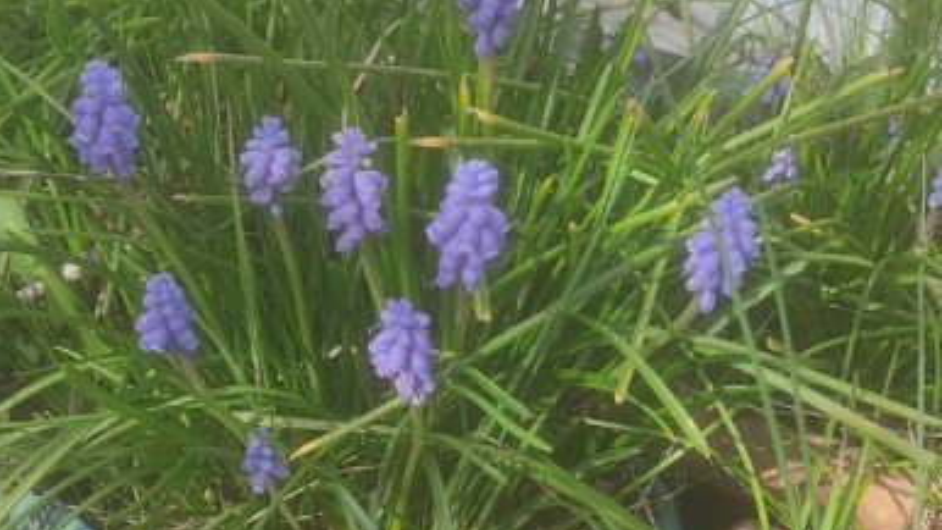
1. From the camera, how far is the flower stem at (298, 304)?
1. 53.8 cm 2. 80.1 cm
2. 80.1 cm
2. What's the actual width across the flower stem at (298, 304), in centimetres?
0.3 cm
